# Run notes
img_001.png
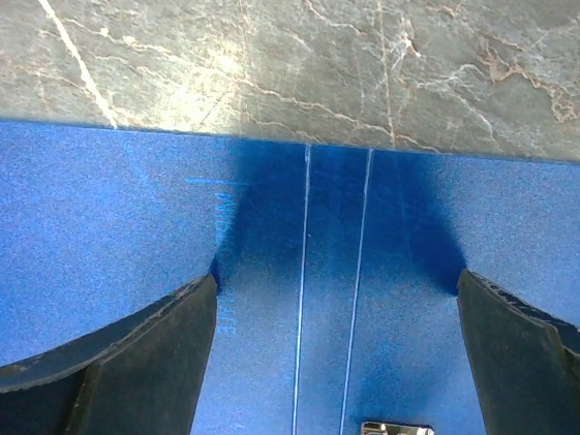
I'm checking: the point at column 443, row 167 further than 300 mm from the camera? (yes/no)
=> No.
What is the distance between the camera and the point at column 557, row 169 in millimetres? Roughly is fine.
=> 123 mm.
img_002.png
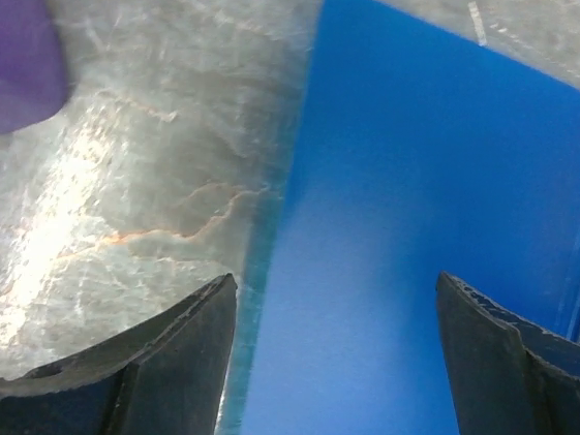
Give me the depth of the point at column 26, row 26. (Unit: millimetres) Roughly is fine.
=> 199 mm.
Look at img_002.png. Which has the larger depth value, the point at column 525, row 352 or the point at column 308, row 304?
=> The point at column 308, row 304.
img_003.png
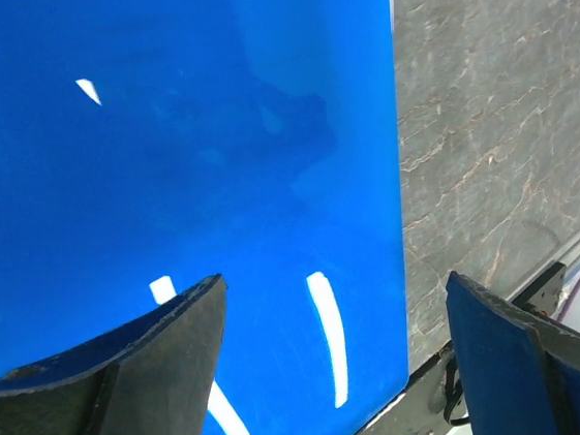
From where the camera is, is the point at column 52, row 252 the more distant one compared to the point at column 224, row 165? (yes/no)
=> No.
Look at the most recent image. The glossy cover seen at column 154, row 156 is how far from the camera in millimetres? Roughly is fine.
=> 157 mm.
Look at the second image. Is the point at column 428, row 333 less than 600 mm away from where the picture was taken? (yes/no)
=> Yes.
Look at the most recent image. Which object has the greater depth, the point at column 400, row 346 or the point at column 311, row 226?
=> The point at column 400, row 346.
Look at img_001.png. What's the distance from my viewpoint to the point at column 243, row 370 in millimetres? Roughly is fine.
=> 160 mm.
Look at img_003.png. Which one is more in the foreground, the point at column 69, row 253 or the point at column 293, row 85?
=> The point at column 69, row 253.
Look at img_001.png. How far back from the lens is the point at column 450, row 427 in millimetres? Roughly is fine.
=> 157 mm.
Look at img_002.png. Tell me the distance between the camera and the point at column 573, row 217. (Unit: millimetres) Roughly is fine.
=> 302 mm.
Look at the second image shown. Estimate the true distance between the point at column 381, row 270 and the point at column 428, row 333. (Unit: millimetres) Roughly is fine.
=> 58 mm.
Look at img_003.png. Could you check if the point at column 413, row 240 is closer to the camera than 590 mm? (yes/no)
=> Yes.
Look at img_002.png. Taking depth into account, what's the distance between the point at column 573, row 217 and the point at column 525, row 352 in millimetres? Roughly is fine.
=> 278 mm.
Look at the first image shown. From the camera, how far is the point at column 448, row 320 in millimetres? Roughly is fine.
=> 143 mm.
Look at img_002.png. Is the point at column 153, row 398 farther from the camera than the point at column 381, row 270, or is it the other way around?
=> The point at column 381, row 270.
